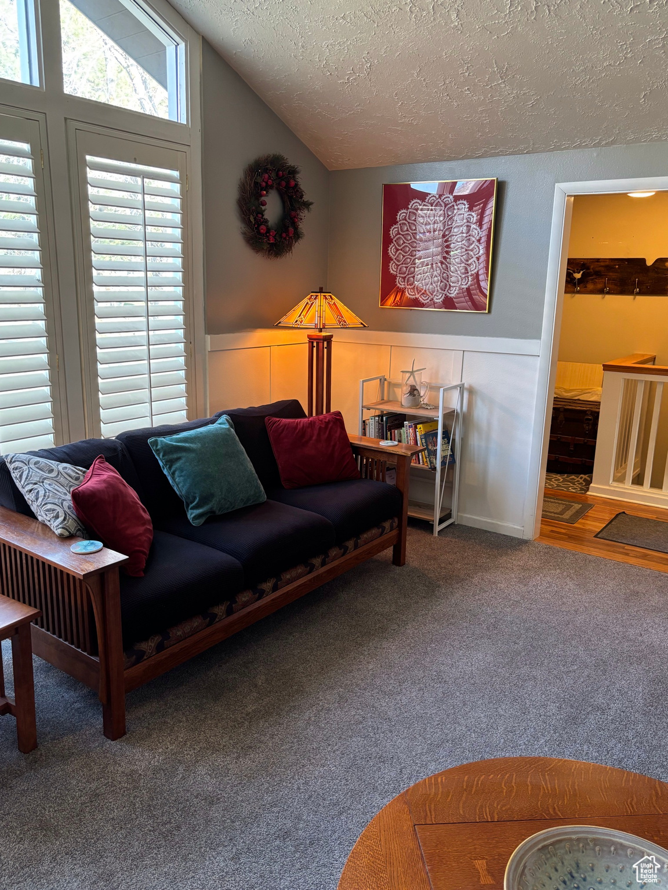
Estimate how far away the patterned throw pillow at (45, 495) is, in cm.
246.3
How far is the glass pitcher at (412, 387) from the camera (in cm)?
439.8
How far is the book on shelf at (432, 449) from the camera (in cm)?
423.4
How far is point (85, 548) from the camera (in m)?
2.205
